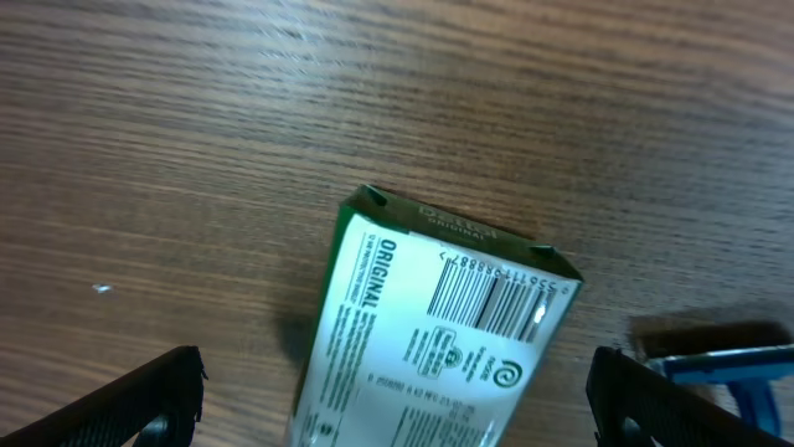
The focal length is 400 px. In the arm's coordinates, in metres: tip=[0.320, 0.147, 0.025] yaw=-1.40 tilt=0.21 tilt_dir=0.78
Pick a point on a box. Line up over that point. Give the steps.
Box: pixel (434, 324)
Going straight down, the gripper lands at: (394, 364)
Gap right in the image ≈ 0.009 m
Gap up in the image ≈ 0.012 m
Image right, in the arm's axes = (cos(yaw), sin(yaw)) = (cos(-1.40), sin(-1.40)) = (0.170, -0.985)
Image up, in the arm's axes = (-sin(yaw), cos(yaw)) = (0.985, 0.170)
Move = gap right * image right + gap up * image up = 0.009 * (0.170, -0.985) + 0.012 * (0.985, 0.170) = (0.013, -0.007) m
Target = tip + move = (0.320, 0.147) + (0.013, -0.007) = (0.333, 0.140) m
Length of the move = sqrt(0.013^2 + (-0.007)^2) = 0.015 m
Lined up before the move (within 0.02 m)? 0.015 < 0.02, so yes
